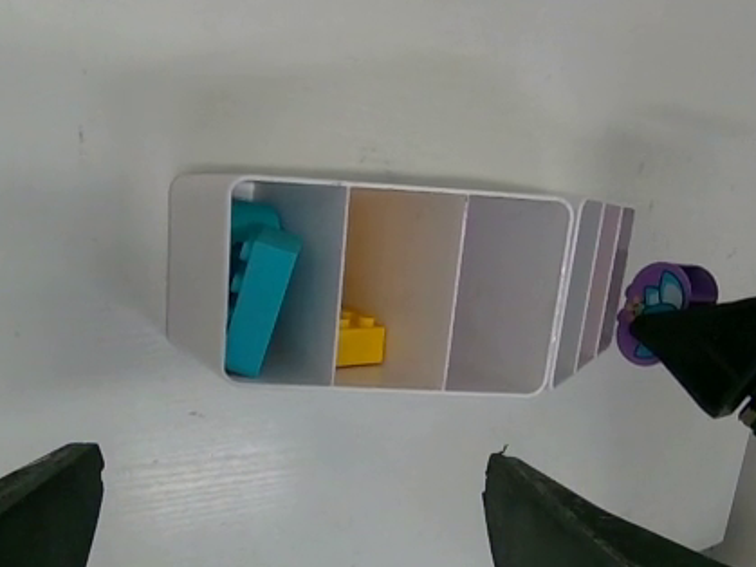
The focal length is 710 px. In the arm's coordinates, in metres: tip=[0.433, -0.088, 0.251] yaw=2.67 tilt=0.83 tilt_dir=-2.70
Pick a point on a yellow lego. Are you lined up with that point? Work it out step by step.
Yellow lego: pixel (359, 333)
Spot straight below the gripper: (36, 312)
Offset right in the image ≈ 0.143 m
Offset up in the image ≈ -0.015 m
Image right, in the arm's axes = (cos(yaw), sin(yaw)) = (cos(2.67), sin(2.67)) = (-0.891, 0.454)
Image up, in the arm's axes = (-sin(yaw), cos(yaw)) = (-0.454, -0.891)
Move = offset right × image right + offset up × image up = 0.143 × (-0.891, 0.454) + (-0.015) × (-0.454, -0.891) = (-0.121, 0.078) m
Goal = tip + move = (0.433, -0.088) + (-0.121, 0.078) = (0.312, -0.010) m
Length of the move = √((-0.121)² + 0.078²) = 0.144 m
Lined up (within 0.02 m)? 0.144 ≥ 0.02, so no
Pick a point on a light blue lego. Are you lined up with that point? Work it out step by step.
Light blue lego: pixel (264, 260)
Spot straight below the gripper: (36, 312)
Offset right in the image ≈ 0.080 m
Offset up in the image ≈ 0.026 m
Image right, in the arm's axes = (cos(yaw), sin(yaw)) = (cos(2.67), sin(2.67)) = (-0.891, 0.454)
Image up, in the arm's axes = (-sin(yaw), cos(yaw)) = (-0.454, -0.891)
Move = offset right × image right + offset up × image up = 0.080 × (-0.891, 0.454) + 0.026 × (-0.454, -0.891) = (-0.083, 0.013) m
Goal = tip + move = (0.433, -0.088) + (-0.083, 0.013) = (0.350, -0.075) m
Length of the move = √((-0.083)² + 0.013²) = 0.084 m
Lined up (within 0.02 m)? 0.084 ≥ 0.02, so no
